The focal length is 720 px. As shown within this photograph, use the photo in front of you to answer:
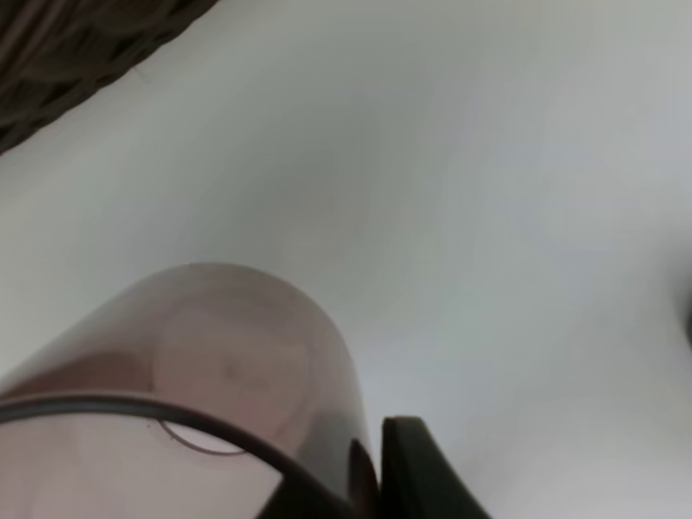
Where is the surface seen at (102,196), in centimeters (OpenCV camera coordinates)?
(-7.7, -2.0, 22.7)

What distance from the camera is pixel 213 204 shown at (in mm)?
227

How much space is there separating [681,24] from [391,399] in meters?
0.14

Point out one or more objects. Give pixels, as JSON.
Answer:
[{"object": "cup", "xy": [217, 372]}]

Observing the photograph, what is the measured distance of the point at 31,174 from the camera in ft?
0.74

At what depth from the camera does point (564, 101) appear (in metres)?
0.22

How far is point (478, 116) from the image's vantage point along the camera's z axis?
22.3 centimetres

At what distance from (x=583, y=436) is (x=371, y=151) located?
11.3 centimetres

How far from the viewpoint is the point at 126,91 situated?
8.82 inches

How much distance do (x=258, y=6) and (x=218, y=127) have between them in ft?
0.13

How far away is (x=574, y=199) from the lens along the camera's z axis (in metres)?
0.23

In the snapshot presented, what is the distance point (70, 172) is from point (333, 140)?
0.08 m

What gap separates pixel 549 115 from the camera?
22.2 cm

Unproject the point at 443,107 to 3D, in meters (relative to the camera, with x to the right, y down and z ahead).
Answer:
(0.030, -0.047, 0.223)

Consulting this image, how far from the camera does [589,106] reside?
22.2 cm
